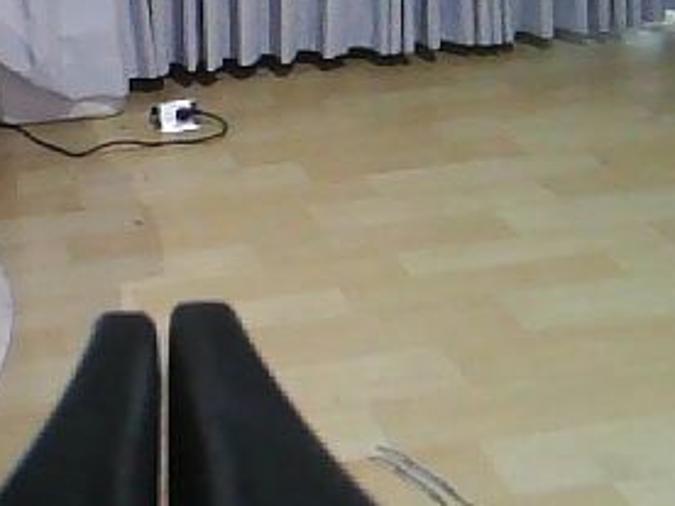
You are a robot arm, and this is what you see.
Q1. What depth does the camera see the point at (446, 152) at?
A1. about 2.78 m

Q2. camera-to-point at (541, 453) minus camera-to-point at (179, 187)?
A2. about -0.81 m

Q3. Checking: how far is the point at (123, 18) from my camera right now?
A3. about 2.99 m

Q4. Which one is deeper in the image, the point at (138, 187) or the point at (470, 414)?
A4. the point at (138, 187)

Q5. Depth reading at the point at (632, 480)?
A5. about 1.76 m

